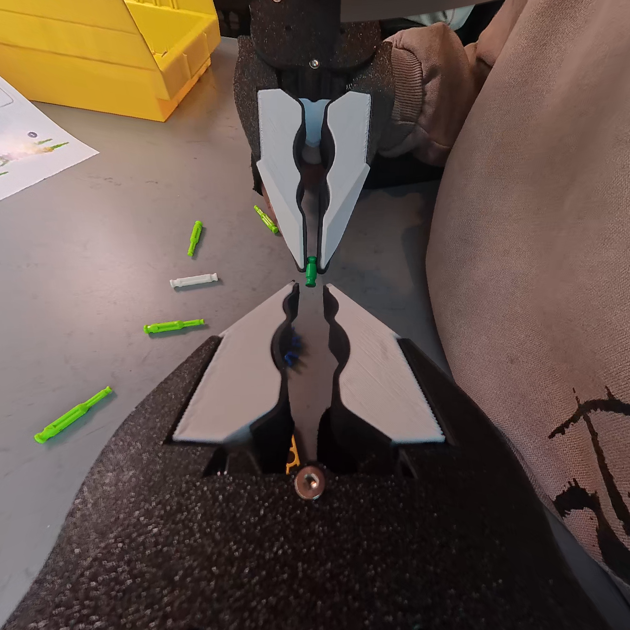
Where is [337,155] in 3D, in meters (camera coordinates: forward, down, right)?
(0.149, -0.090, 0.013)

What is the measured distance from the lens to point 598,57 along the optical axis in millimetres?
124

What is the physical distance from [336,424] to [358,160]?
0.140 m

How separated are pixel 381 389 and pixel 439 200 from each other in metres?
0.202

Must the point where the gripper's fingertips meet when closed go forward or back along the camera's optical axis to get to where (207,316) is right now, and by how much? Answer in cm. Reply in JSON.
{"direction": "forward", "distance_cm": 3.8}

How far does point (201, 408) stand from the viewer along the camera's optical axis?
0.071m

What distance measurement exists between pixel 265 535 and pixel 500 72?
0.265m

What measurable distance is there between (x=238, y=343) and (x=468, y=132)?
221mm

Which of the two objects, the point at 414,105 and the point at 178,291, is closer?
the point at 178,291

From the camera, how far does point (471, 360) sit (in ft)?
0.577

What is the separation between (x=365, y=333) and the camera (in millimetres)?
99

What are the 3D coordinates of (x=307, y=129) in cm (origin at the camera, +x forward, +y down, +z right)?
(17.6, -12.4, -0.5)

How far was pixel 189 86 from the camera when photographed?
1.145ft

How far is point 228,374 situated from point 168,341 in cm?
12.0

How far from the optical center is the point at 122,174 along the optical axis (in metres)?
0.257

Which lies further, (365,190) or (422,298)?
(365,190)

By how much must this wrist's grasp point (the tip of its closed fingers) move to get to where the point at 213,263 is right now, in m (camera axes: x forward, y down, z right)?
(0.063, -0.028, -0.082)

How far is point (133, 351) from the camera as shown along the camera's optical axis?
0.564 ft

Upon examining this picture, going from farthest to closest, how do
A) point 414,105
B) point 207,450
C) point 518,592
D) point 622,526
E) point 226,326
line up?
1. point 414,105
2. point 226,326
3. point 622,526
4. point 207,450
5. point 518,592

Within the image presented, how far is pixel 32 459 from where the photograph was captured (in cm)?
13.7

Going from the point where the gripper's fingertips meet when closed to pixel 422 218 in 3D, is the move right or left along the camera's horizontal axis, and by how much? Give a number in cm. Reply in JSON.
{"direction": "right", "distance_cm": 11.1}

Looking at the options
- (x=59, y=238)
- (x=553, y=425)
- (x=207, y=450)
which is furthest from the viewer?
(x=59, y=238)

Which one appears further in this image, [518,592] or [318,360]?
[318,360]

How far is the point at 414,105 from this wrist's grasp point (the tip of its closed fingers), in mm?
207

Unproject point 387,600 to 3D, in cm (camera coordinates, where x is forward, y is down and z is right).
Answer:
(3.9, 4.2, 1.1)

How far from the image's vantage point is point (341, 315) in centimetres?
11.0

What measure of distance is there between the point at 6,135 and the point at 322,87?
313 millimetres
